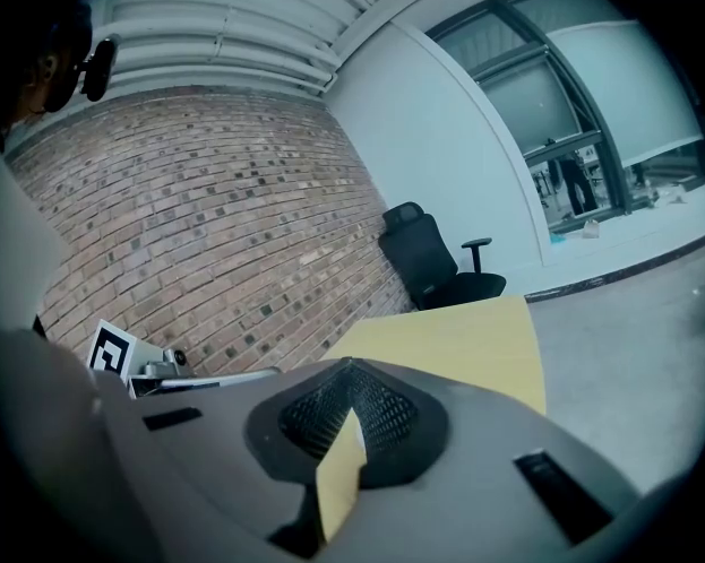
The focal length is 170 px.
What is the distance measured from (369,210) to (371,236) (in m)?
0.25

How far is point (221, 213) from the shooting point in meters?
0.62

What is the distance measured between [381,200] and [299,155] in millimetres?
845

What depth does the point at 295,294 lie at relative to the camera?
785 millimetres

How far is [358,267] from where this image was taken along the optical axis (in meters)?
1.10

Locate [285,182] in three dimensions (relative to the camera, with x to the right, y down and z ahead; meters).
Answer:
(-0.385, -0.572, 0.870)

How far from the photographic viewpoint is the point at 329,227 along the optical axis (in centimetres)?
101.8

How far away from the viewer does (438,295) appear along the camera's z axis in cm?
122.9

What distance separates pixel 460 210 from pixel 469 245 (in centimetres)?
31.2

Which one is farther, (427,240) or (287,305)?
(427,240)

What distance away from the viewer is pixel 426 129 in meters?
1.02

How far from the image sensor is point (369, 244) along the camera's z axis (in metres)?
1.24

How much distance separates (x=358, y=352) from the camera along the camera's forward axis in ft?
1.72

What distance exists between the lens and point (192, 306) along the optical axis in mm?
494

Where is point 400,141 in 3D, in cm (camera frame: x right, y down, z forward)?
(40.6, -118.9, 119.0)

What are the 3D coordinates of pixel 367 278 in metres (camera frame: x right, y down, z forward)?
(0.098, -0.019, 1.134)

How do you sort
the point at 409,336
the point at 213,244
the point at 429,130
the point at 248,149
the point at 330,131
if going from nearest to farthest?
the point at 409,336 < the point at 213,244 < the point at 248,149 < the point at 429,130 < the point at 330,131

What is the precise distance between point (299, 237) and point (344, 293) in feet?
1.30

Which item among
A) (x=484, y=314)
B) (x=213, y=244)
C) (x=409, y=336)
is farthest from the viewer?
(x=213, y=244)

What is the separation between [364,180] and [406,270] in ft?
2.97

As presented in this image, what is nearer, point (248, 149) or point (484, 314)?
point (484, 314)

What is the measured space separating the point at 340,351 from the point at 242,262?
538mm
